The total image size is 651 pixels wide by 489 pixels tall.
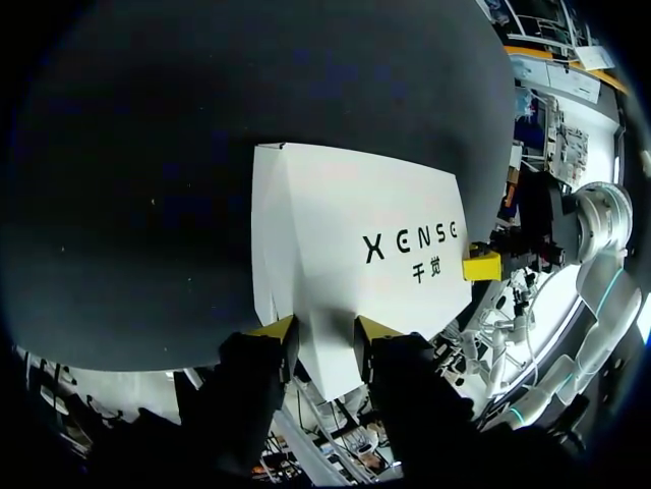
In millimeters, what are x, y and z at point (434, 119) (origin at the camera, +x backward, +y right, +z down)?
(-203, 127, -141)

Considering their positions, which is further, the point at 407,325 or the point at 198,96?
the point at 407,325

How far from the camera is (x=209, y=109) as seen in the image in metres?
0.102

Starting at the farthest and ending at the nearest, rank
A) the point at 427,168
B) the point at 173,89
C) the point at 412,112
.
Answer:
the point at 412,112 → the point at 427,168 → the point at 173,89

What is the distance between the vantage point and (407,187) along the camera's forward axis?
0.449 feet

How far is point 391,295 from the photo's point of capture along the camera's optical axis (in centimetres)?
12.2

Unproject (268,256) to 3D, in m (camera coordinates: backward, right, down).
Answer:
(-0.124, -0.035, 0.010)

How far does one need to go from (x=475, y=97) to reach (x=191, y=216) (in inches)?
16.38

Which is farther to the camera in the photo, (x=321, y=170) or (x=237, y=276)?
(x=237, y=276)

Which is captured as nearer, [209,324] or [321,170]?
[321,170]

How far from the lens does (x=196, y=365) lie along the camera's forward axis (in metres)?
0.173

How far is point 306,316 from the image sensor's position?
0.320 feet

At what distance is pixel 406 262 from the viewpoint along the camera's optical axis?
131 mm

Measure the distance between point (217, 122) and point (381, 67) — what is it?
149 mm

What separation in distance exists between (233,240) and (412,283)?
0.130 m

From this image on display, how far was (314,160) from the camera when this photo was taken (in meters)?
0.100

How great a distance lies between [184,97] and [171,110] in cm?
1.2

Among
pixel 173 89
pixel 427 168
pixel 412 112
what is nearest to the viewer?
pixel 173 89

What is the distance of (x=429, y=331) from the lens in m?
0.150

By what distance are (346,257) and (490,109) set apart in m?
0.445

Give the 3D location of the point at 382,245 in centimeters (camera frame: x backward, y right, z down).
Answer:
(-12.0, 3.2, 0.3)

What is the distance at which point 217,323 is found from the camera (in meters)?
0.168

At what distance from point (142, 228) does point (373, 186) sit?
0.155m
